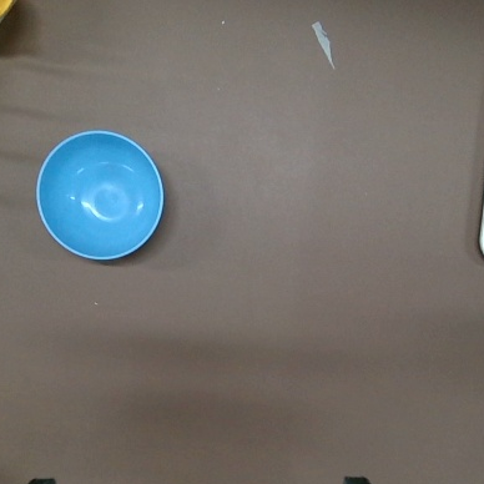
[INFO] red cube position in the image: Not in view
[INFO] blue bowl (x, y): (100, 195)
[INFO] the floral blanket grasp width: Not visible
